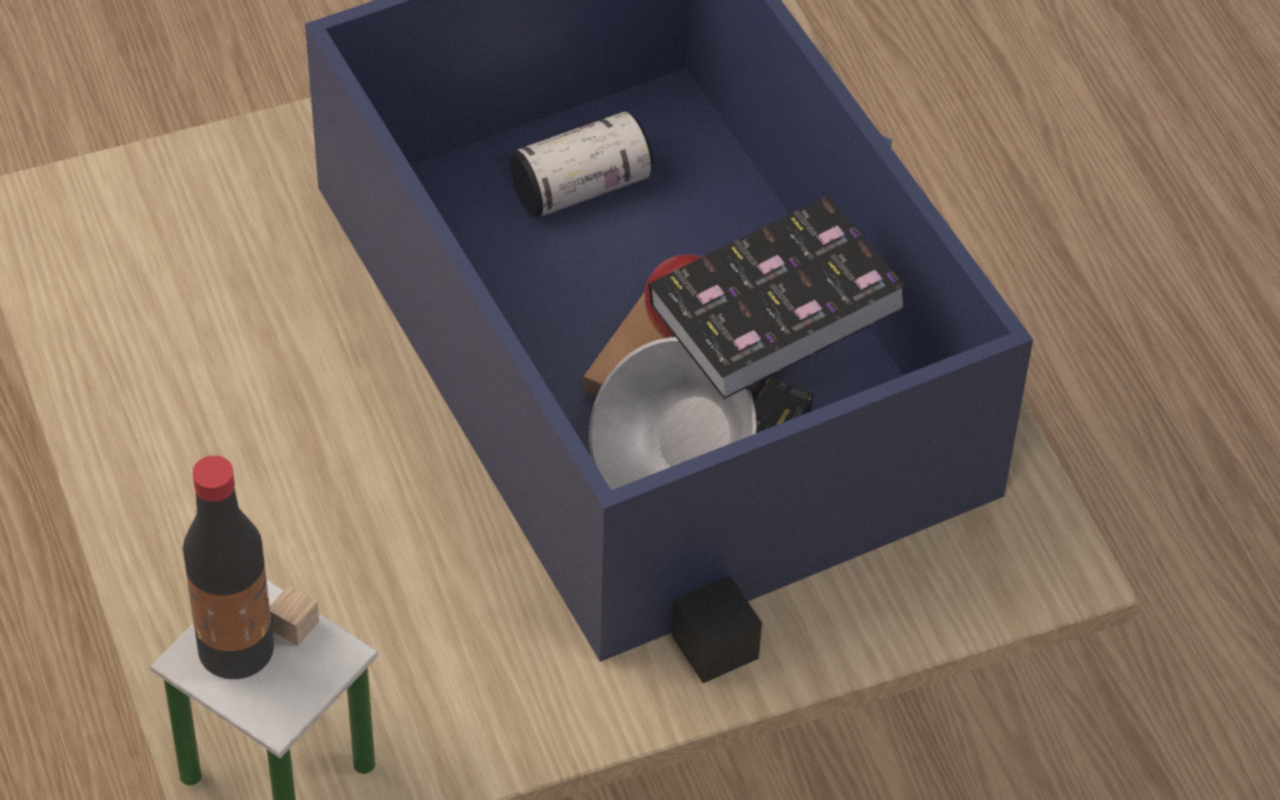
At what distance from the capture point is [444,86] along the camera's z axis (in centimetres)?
307.1

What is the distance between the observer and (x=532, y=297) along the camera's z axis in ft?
9.947

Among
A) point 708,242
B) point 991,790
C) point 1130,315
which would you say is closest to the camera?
point 708,242

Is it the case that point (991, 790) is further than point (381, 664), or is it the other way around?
point (991, 790)

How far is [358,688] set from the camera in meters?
2.613

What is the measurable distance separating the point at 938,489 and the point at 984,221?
3.744ft

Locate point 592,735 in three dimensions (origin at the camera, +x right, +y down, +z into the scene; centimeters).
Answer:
(-4.0, 28.0, 274.2)

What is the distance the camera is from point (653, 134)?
10.375ft

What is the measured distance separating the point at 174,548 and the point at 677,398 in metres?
0.457

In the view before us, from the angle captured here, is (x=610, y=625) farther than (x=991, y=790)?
No

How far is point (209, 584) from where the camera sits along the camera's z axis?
247.1 cm

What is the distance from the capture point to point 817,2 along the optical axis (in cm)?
415.7

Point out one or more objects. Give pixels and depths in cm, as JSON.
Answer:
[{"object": "bottle", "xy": [226, 577], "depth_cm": 246.2}, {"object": "can", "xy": [581, 164], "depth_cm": 305.7}]

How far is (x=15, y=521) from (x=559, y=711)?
3.539ft

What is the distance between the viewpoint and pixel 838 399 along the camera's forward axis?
9.730ft

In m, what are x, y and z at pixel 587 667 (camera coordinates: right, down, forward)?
(-0.045, 0.227, 2.784)

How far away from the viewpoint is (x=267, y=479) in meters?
2.899

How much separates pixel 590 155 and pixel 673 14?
0.185 meters
